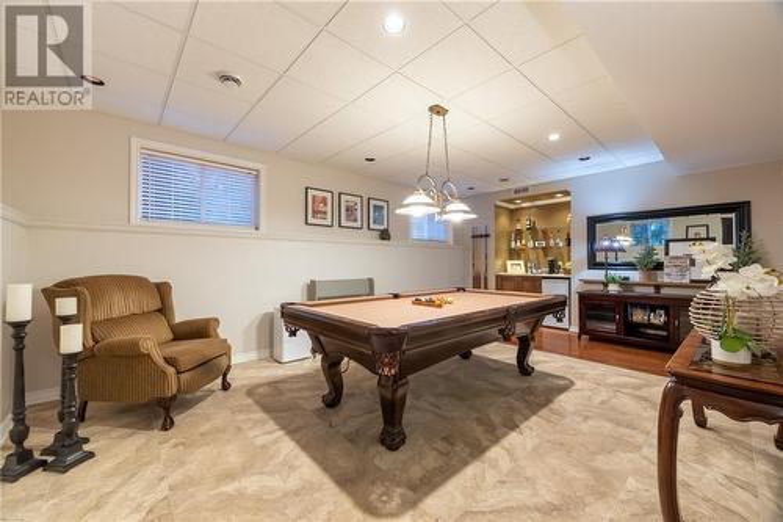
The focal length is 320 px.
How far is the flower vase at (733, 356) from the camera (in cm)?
124.9
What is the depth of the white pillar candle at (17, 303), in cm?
181.5
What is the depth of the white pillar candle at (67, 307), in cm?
195.1
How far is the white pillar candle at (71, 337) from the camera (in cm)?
193.8
